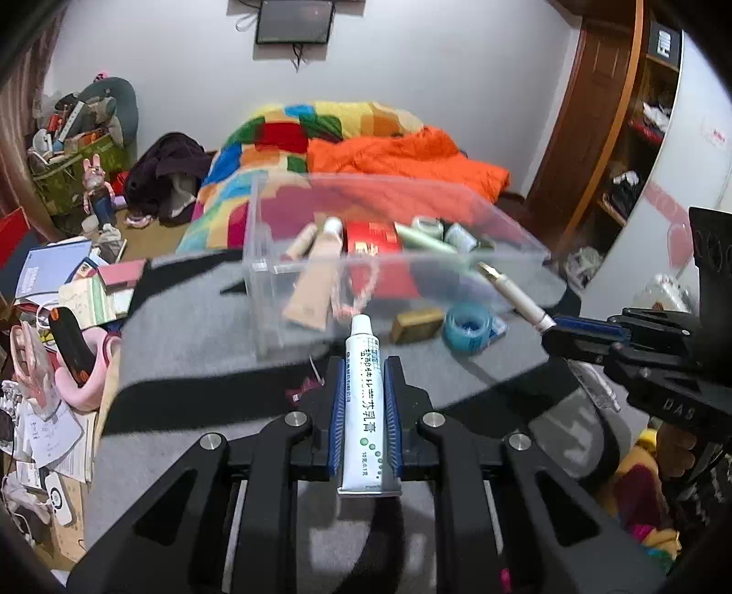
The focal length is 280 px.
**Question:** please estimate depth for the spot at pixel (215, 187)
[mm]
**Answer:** Depth: 623 millimeters.

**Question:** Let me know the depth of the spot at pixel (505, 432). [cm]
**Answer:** Roughly 16.2 centimeters.

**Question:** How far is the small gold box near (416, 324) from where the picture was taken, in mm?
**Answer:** Roughly 206 millimeters.

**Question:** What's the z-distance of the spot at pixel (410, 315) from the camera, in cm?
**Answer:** I'd estimate 20.6 centimeters.

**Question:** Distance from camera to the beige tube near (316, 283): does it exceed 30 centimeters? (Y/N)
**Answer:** N.

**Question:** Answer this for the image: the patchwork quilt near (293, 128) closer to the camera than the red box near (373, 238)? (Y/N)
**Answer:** N.

